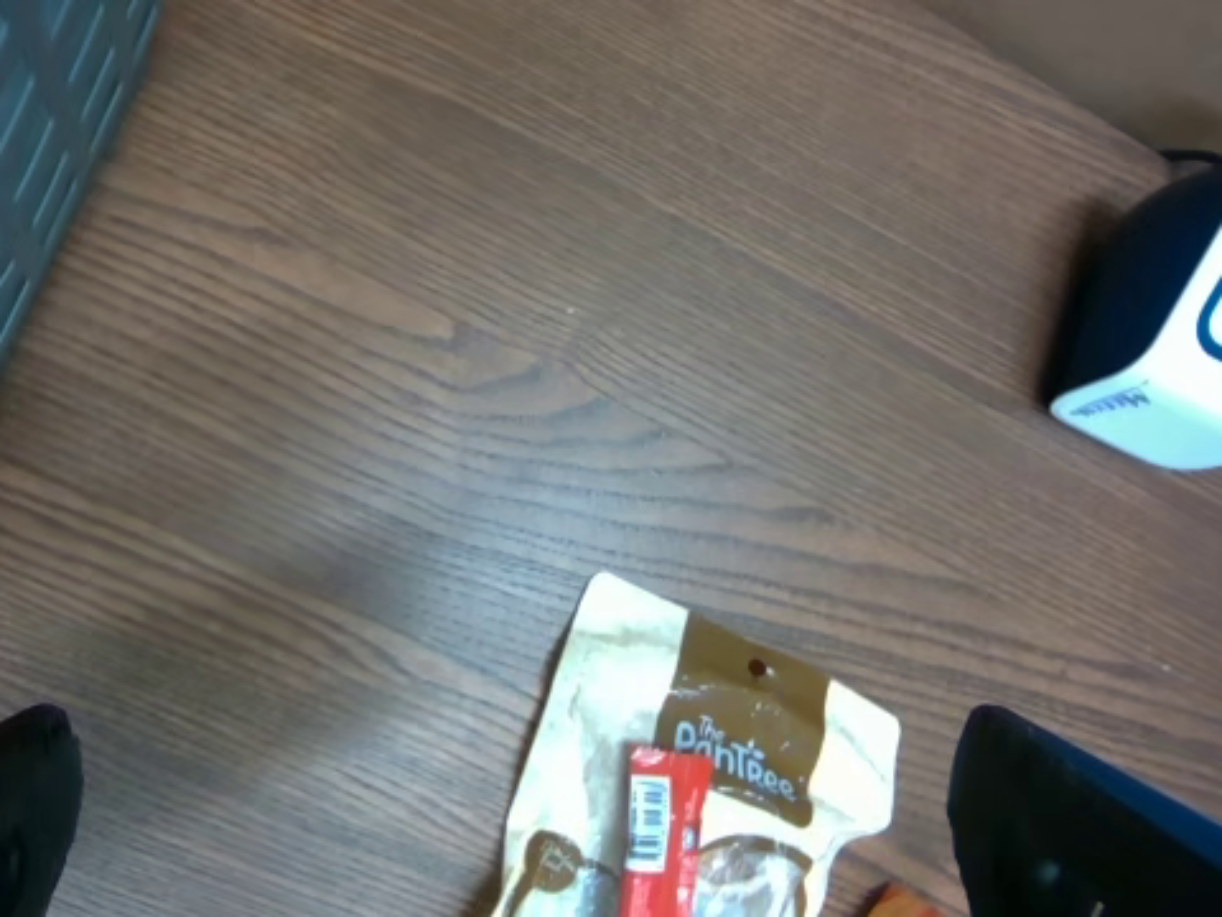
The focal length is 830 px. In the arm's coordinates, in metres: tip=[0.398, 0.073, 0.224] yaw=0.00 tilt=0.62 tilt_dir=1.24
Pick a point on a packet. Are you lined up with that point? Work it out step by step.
Packet: pixel (665, 683)
Spot straight below the gripper: (360, 619)
Offset right in the picture ≈ 0.117 m
Offset up in the picture ≈ -0.024 m
Picture right, in the arm's axes = (cos(yaw), sin(yaw)) = (cos(0.00), sin(0.00)) = (1.000, 0.000)
Picture up, in the arm's axes = (-sin(yaw), cos(yaw)) = (0.000, 1.000)
Move = offset right × picture right + offset up × picture up = 0.117 × (1.000, 0.000) + (-0.024) × (0.000, 1.000) = (0.117, -0.024) m
New position = tip + move = (0.398, 0.073) + (0.117, -0.024) = (0.515, 0.049) m
Length of the move = √(0.117² + (-0.024)²) = 0.119 m
Lined up (within 0.02 m)? 0.119 ≥ 0.02, so no
